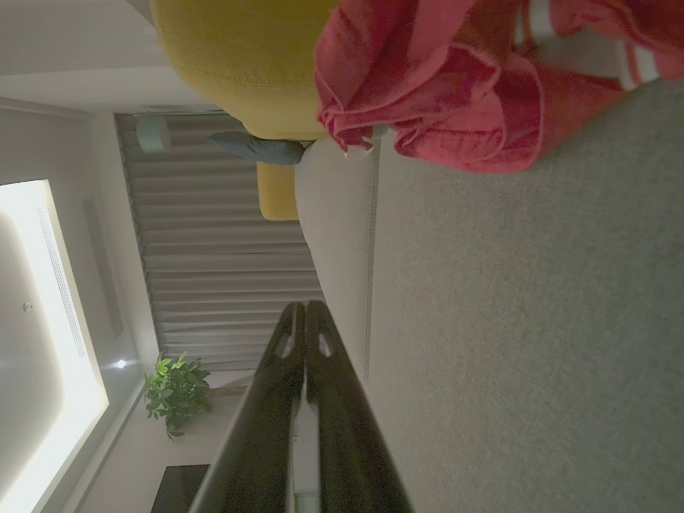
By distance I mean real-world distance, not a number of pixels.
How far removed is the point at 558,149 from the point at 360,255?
0.534 meters

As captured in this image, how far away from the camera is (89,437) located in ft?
9.478

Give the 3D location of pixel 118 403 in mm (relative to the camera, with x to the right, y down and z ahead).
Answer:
(-2488, 1639, 3532)

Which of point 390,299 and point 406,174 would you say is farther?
point 390,299

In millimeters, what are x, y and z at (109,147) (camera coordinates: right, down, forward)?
(-2344, -1116, 3371)

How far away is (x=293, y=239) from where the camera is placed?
396.8 cm

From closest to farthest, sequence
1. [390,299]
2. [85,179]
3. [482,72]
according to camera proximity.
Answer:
[482,72] → [390,299] → [85,179]

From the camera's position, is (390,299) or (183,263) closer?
(390,299)

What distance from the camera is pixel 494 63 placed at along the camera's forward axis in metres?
0.103

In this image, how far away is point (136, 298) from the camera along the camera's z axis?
3.814m

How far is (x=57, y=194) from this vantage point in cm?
279.9

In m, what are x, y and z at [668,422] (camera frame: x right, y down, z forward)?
(0.104, 0.053, 0.114)

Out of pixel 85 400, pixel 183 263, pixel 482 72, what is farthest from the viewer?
pixel 183 263

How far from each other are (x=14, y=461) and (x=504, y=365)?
3182mm

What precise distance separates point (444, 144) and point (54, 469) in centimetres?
354.5

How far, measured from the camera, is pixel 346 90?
13.6cm

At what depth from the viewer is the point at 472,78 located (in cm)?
11.5

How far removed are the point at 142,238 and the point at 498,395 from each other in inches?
165.75

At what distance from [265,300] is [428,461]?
3.981 meters

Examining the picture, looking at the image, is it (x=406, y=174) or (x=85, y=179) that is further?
(x=85, y=179)

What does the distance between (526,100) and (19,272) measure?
3.156m

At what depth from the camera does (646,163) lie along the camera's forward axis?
12.1 cm

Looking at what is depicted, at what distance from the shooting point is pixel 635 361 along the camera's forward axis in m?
0.125
